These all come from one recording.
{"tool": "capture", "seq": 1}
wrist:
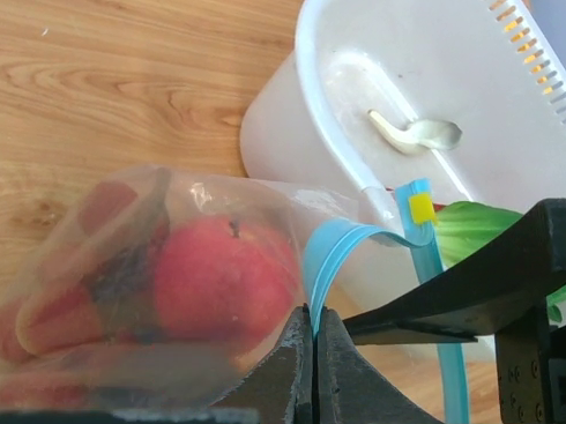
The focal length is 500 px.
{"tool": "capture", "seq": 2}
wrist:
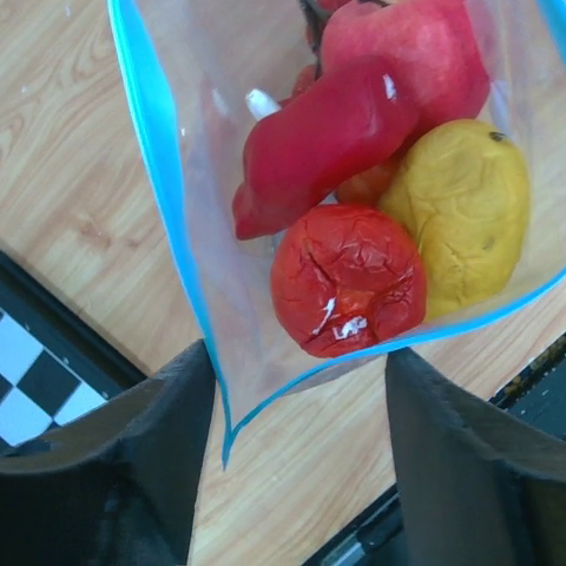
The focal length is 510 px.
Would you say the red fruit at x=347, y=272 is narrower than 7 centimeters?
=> Yes
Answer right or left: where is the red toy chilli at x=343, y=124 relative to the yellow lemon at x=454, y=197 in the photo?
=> Left
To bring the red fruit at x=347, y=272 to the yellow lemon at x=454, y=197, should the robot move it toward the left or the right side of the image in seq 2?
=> Right
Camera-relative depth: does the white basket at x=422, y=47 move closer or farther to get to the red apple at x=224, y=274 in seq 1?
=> Closer
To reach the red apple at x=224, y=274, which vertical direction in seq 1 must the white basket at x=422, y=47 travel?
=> Down
